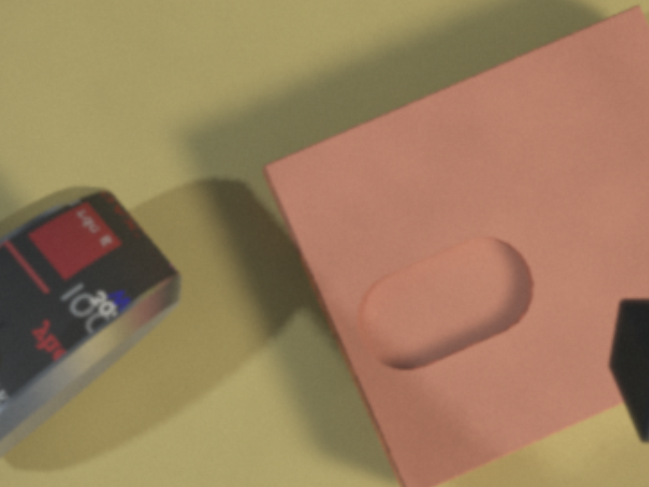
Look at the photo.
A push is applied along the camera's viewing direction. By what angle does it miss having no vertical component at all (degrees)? Approx. 85°
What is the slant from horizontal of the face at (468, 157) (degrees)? Approx. 0°
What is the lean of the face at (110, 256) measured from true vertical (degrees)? Approx. 34°
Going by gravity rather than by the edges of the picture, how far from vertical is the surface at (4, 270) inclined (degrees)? Approx. 63°
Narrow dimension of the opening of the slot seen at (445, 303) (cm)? Approx. 2.6 cm
